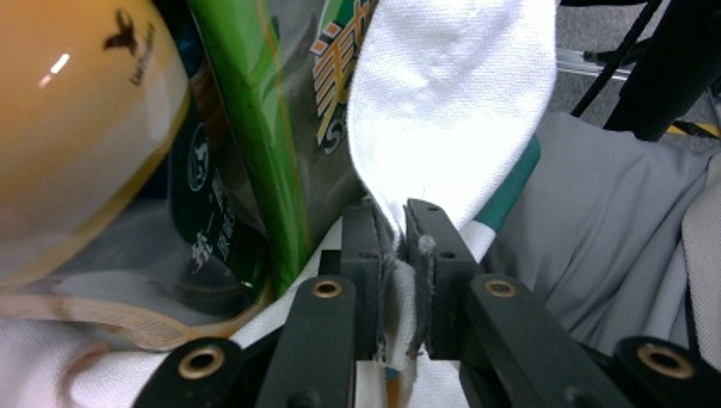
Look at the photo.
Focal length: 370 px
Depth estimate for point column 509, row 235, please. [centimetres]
about 24.7 centimetres

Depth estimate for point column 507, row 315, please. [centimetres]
about 6.0 centimetres

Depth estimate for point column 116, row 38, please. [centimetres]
about 4.9 centimetres

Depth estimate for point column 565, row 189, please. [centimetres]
about 24.7 centimetres

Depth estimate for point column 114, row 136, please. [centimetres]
about 5.2 centimetres

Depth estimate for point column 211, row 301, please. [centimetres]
about 8.3 centimetres

